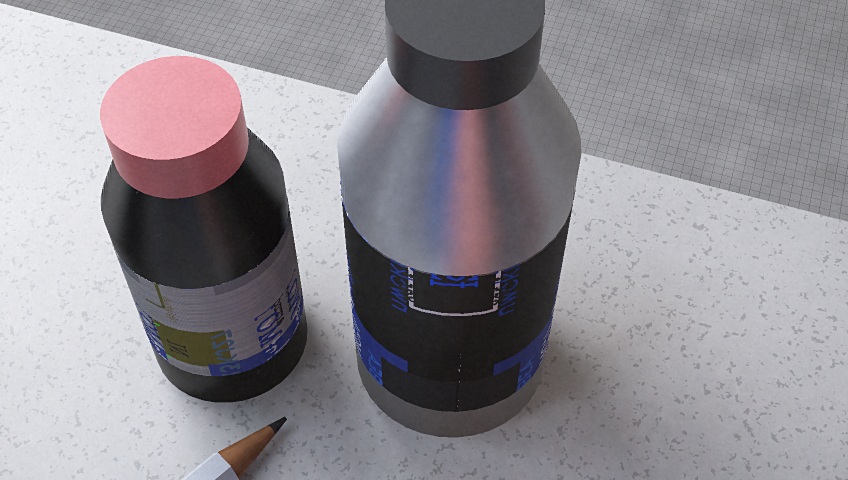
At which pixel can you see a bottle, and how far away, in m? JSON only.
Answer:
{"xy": [202, 230], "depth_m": 0.249}

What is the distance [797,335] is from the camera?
1.046 ft

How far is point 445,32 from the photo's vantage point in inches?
8.12

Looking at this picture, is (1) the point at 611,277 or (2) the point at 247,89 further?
(2) the point at 247,89

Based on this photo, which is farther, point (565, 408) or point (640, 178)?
point (640, 178)

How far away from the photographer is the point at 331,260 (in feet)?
1.095

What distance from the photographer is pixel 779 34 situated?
4.287ft

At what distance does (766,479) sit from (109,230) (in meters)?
0.177

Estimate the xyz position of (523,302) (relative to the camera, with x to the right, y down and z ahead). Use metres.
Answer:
(0.022, 0.014, 0.255)

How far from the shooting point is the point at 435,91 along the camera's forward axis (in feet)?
0.689

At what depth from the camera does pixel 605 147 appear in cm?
120.6

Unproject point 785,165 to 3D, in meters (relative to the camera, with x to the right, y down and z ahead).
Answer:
(0.382, -0.079, 1.192)

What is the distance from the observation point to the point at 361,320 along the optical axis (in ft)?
0.910

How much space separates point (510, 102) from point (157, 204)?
8.2cm

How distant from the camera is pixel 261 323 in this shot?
0.282 metres

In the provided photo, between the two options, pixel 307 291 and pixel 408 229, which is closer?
pixel 408 229

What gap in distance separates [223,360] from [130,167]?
0.224 ft

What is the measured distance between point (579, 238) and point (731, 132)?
93.2cm
